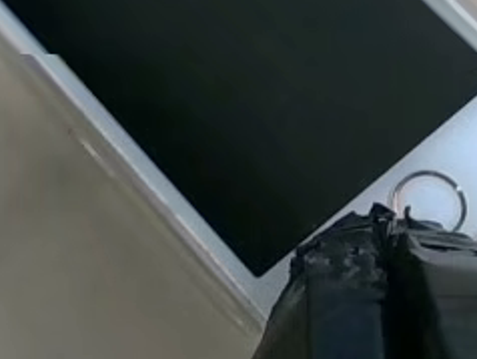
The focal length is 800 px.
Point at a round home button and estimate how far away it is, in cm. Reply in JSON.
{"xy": [431, 193], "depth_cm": 11.1}
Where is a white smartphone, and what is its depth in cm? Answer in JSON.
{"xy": [359, 101], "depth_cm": 11.5}
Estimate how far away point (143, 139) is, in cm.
11.0
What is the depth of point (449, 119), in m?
0.12
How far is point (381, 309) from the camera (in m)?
0.07
